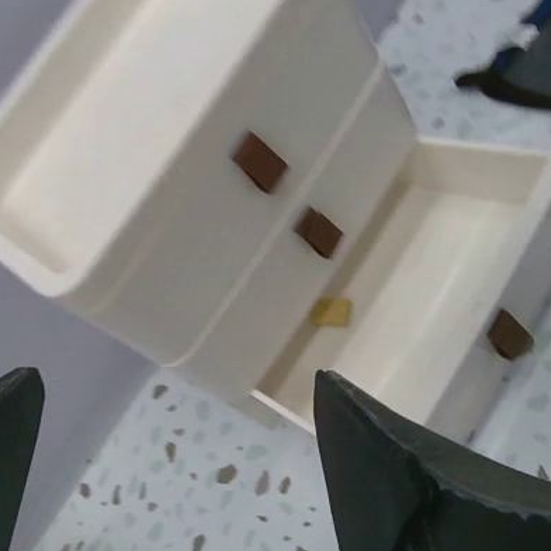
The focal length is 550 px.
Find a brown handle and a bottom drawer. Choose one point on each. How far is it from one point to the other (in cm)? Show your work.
Brown handle: pixel (256, 158), depth ≈ 32.4 cm
Bottom drawer: pixel (471, 235), depth ≈ 44.3 cm
Offset across the image ≈ 18.9 cm
Depth offset = 44.3 − 32.4 = 11.9 cm
Distance = √(offset across the image² + depth offset²) = √(18.9² + 11.9²) = 22.3 cm
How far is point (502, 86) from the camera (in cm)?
48.6
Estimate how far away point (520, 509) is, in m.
0.061
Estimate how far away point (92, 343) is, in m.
0.562
